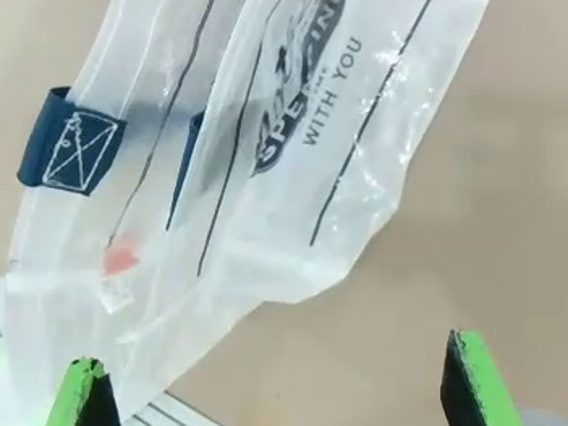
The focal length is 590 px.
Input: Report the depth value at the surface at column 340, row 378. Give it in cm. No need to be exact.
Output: 44 centimetres.
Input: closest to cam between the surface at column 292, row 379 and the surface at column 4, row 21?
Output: The surface at column 292, row 379 is nearer.
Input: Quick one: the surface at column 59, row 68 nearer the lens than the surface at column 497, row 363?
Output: No.
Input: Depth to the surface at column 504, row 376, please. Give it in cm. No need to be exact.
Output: It's 39 centimetres away.
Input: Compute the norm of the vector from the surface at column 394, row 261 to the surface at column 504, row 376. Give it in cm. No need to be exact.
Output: 12 centimetres or so.
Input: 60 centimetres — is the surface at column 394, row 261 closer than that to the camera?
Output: Yes.
